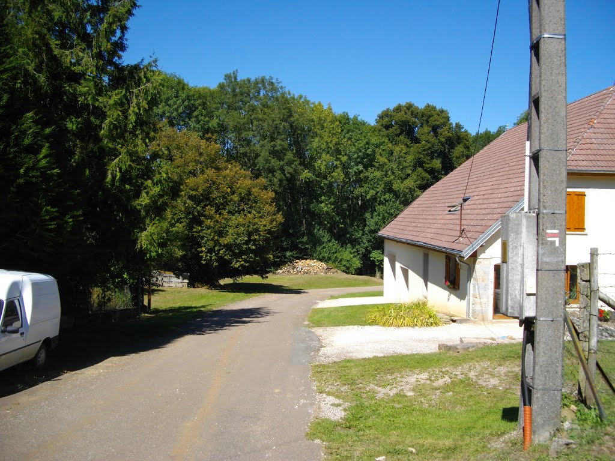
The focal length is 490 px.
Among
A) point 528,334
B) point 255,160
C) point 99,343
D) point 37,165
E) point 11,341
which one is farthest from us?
point 255,160

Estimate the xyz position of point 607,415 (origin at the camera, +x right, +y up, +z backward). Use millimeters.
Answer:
(3152, -1947, -5180)

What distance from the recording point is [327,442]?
6.29 meters

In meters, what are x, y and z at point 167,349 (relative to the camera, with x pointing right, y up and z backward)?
(-3.76, -3.19, -13.20)

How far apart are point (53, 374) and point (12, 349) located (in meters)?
1.50

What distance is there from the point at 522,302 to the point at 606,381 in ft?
5.40

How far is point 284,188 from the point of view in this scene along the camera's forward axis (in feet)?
173

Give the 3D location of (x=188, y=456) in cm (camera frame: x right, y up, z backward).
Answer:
(-143, -271, -591)

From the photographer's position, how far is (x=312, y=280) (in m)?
45.6

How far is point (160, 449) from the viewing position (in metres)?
6.13

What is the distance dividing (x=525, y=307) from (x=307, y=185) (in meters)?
49.8

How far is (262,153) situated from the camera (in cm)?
4881

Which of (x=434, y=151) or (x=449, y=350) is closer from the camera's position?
(x=449, y=350)

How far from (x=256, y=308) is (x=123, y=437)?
58.2 feet

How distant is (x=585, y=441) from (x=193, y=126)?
5130cm

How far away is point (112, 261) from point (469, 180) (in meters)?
15.4

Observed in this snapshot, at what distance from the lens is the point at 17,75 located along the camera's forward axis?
11.8 m

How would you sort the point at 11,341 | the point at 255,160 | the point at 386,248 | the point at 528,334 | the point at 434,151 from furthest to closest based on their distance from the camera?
1. the point at 434,151
2. the point at 255,160
3. the point at 386,248
4. the point at 11,341
5. the point at 528,334

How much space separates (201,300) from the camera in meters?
27.9

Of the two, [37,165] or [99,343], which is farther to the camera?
[99,343]

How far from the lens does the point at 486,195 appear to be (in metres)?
18.8

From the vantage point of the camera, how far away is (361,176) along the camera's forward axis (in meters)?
52.2

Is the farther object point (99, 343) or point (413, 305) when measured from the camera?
point (413, 305)
